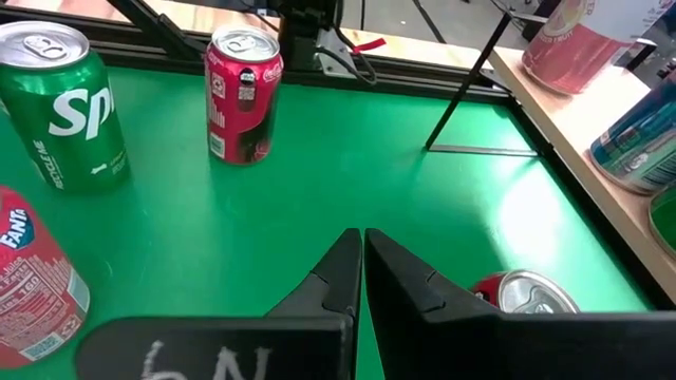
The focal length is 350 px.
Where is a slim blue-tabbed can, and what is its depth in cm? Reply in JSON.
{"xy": [632, 151], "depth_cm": 22.7}
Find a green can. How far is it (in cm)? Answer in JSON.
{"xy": [55, 84], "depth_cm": 21.4}
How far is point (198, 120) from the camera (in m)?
0.377
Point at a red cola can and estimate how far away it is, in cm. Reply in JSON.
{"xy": [243, 59], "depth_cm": 26.5}
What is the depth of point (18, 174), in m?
0.287
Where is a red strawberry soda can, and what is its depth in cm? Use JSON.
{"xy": [593, 30], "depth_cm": 26.0}
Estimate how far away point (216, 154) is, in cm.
34.3
